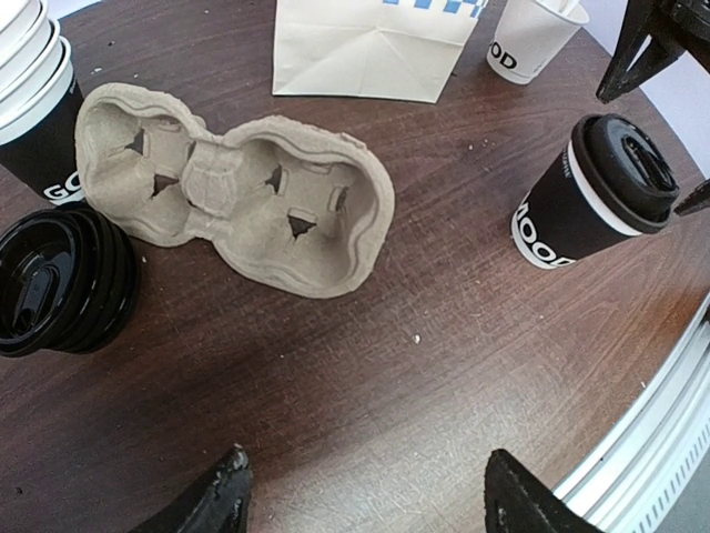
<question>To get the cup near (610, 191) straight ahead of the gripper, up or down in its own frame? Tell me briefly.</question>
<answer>The gripper should go up.</answer>
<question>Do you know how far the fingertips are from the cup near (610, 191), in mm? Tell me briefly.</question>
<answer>The cup near (610, 191) lies roughly 191 millimetres from the fingertips.</answer>
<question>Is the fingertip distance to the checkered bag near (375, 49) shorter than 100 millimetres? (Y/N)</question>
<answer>N</answer>
